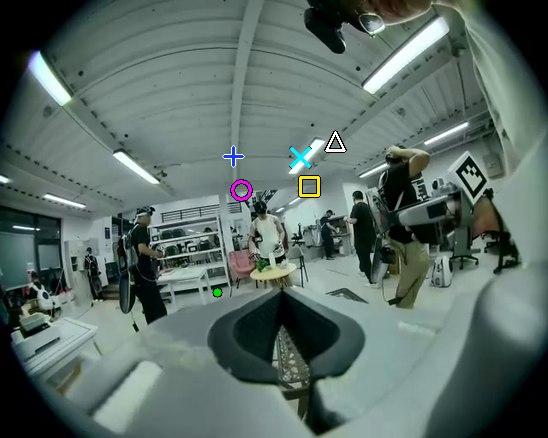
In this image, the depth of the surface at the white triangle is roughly 2.22 metres.
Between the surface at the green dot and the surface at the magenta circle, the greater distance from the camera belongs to the surface at the magenta circle.
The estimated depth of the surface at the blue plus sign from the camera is 2.13 metres.
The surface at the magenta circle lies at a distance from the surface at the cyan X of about 2.12 metres.
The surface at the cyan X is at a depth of 2.15 metres.
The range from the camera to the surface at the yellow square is 4.19 metres.
